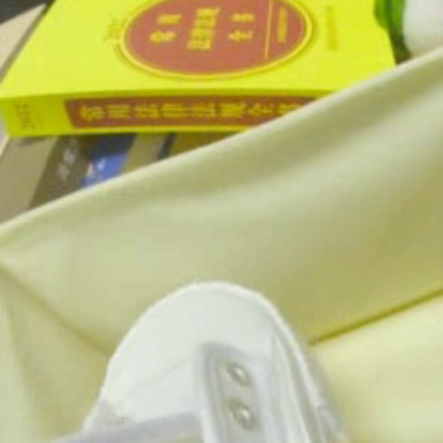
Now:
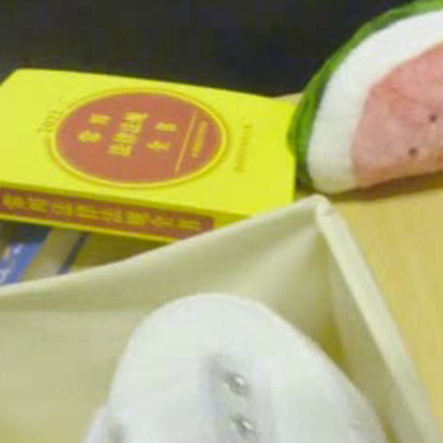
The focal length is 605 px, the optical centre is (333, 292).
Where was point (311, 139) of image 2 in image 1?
[404, 10]
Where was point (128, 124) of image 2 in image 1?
[201, 19]
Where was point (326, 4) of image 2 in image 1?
out of view
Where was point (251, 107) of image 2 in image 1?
out of view
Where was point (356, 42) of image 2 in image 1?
out of view
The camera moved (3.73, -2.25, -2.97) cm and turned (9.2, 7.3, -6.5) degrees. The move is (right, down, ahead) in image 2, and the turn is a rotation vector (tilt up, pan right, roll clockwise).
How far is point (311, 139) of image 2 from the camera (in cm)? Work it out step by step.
Same point in image 1: (404, 10)
Lens distortion: too large to triangulate
Depth by eye ≈ 42.5 cm
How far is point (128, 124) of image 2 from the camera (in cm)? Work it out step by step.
Same point in image 1: (201, 19)
Lens distortion: too large to triangulate
Depth by eye ≈ 41.7 cm
